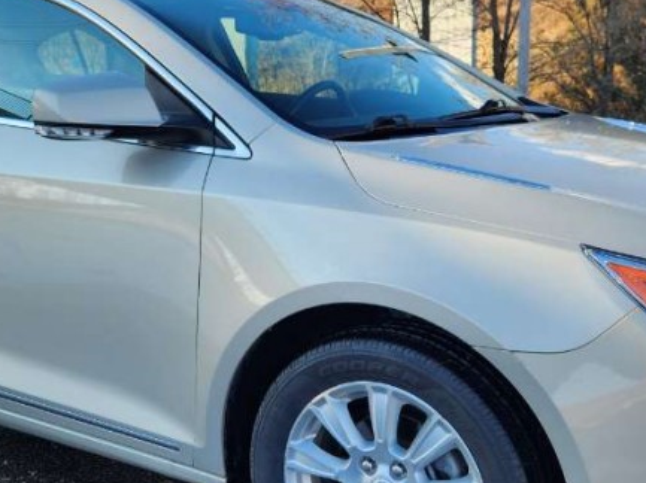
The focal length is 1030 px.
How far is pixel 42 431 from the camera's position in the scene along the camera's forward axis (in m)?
3.04

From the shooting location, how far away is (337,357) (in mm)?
2467

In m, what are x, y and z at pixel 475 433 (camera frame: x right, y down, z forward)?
(0.34, 0.43, 2.32)

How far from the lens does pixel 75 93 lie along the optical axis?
2685 mm

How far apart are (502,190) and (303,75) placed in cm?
90

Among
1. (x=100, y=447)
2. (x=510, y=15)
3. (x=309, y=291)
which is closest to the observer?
(x=309, y=291)

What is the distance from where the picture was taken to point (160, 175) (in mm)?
2705

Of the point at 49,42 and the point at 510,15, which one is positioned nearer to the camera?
the point at 49,42

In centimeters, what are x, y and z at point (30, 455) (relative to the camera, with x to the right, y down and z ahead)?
(-105, 77, 364)

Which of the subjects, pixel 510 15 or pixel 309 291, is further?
pixel 510 15

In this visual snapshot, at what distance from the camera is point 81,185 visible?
9.19 ft

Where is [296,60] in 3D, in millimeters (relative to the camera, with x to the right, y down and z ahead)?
(-84, -554, 3177)

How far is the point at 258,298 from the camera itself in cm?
253

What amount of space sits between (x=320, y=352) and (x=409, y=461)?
1.09ft

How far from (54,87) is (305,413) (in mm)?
1075

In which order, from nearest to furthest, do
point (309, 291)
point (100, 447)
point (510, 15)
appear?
point (309, 291)
point (100, 447)
point (510, 15)

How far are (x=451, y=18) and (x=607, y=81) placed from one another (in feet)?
10.2

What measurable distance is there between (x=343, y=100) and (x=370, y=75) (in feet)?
1.02

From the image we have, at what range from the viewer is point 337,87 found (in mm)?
3112

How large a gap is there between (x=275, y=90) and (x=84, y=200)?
24.0 inches

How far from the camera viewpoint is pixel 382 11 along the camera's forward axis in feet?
60.2

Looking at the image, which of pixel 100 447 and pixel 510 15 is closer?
pixel 100 447

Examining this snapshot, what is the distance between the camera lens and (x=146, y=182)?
8.90ft
